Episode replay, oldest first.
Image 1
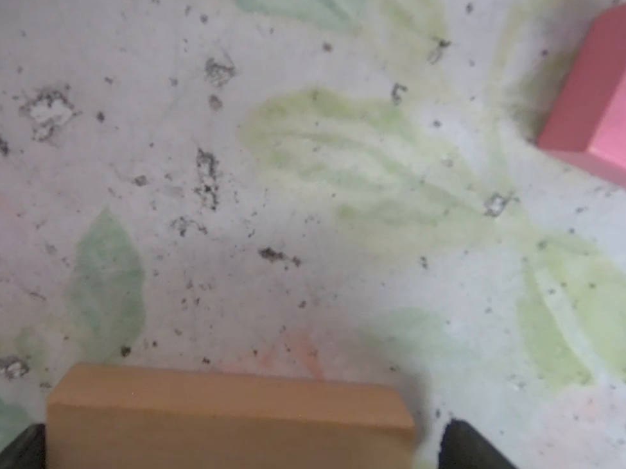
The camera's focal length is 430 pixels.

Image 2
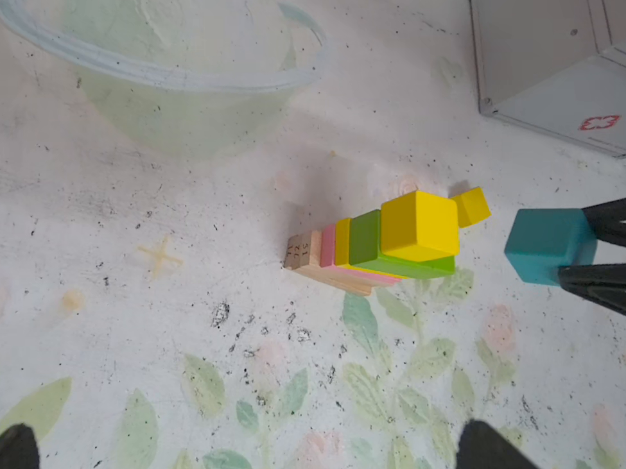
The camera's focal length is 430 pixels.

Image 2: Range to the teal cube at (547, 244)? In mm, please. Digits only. 246
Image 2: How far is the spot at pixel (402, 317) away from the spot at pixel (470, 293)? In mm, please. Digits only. 87
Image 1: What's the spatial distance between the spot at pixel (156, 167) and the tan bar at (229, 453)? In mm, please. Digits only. 58
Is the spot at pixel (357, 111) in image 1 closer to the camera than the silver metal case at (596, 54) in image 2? yep
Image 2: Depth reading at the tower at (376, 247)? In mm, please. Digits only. 270
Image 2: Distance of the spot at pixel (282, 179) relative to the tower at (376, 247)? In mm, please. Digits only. 123
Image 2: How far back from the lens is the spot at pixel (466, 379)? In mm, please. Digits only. 425
